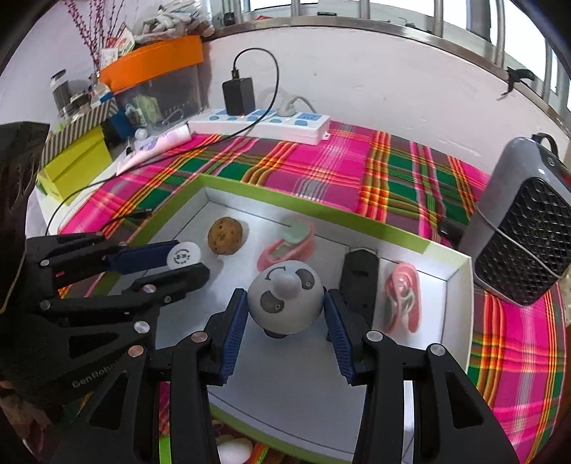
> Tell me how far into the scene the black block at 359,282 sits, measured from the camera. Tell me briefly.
It's 0.128 m away.
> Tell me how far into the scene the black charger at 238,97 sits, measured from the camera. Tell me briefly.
It's 0.297 m away.
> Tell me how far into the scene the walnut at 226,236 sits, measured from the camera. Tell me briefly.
It's 0.156 m away.
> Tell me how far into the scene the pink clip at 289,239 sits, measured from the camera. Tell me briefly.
It's 0.151 m away.
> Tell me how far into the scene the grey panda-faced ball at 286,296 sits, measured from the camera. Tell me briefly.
It's 0.110 m away.
